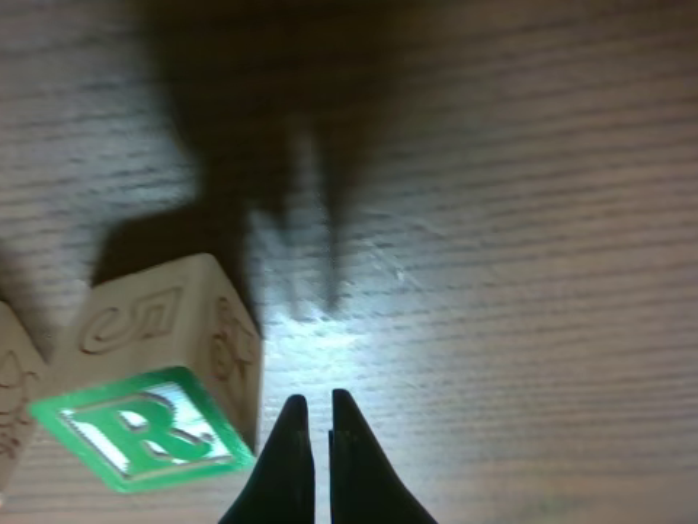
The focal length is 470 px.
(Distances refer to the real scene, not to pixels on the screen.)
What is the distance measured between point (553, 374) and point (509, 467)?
1.64 inches

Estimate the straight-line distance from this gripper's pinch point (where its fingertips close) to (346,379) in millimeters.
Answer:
25

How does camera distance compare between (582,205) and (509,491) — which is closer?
(582,205)

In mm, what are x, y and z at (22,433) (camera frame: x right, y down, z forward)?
(-70, 37, 95)

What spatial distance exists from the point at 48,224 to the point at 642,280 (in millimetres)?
124

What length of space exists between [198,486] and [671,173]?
0.15 meters

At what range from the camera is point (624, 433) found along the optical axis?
141 millimetres

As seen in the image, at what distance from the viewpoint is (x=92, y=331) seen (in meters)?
0.09

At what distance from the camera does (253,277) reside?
0.320ft

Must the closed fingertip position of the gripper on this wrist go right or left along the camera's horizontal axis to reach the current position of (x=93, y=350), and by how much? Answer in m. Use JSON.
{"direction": "left", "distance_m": 0.037}

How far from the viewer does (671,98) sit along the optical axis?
3.32 inches

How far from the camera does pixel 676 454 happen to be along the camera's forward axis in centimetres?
14.9

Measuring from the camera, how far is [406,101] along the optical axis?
8.0 cm

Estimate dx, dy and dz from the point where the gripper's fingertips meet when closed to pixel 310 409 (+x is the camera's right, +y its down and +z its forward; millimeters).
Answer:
(-2, 5, 29)

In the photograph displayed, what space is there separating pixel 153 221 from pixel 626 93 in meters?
0.09

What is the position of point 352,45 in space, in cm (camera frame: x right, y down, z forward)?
(0.0, -3.4, 7.4)

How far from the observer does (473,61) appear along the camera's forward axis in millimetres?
77

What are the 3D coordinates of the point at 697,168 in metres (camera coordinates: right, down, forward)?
(0.064, -0.017, 0.093)

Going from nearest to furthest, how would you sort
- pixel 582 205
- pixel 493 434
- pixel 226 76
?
pixel 226 76 → pixel 582 205 → pixel 493 434

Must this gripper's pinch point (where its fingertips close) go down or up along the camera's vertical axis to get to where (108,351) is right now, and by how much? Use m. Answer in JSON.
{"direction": "up", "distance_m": 0.019}

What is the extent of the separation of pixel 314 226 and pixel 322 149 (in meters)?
0.02

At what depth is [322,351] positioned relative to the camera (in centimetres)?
11.2

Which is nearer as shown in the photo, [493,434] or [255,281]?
[255,281]

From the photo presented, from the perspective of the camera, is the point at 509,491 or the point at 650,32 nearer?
the point at 650,32

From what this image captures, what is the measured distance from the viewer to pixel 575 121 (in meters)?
0.09

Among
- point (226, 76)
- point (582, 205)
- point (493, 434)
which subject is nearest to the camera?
point (226, 76)

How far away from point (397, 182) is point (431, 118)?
13 mm
